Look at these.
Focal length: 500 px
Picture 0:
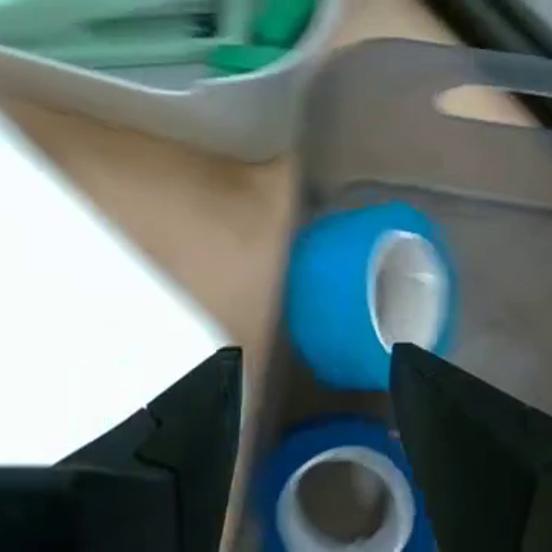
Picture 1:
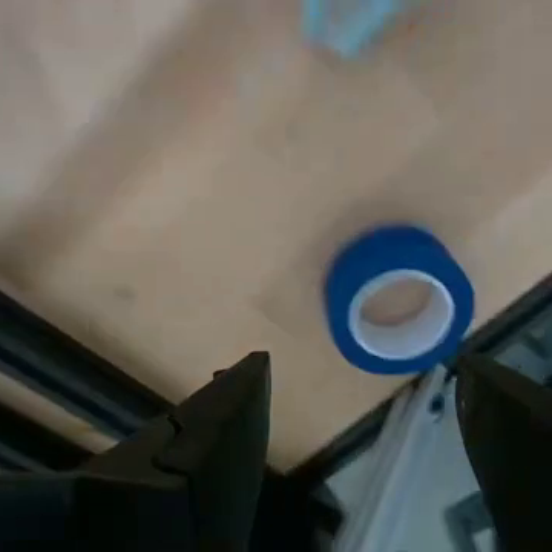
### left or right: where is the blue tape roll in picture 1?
Right.

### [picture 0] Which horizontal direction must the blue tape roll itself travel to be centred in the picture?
Left.

